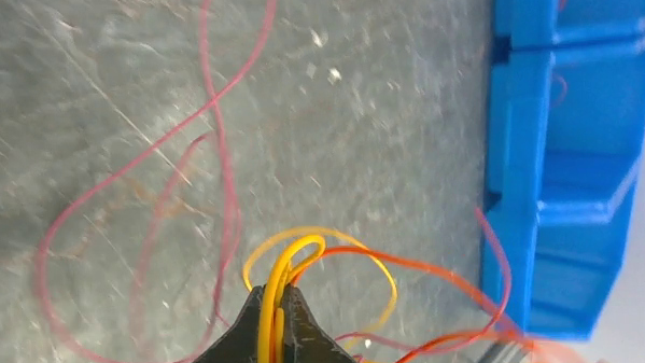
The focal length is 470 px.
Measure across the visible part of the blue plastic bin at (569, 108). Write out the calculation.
Real size: about 30.0 cm
Edges: (528, 331), (578, 47)
Size in pixels = sqrt((578 - 528)^2 + (331 - 47)^2) = 288 px
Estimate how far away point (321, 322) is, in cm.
31.6
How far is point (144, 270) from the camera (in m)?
0.206
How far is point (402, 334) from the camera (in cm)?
41.2
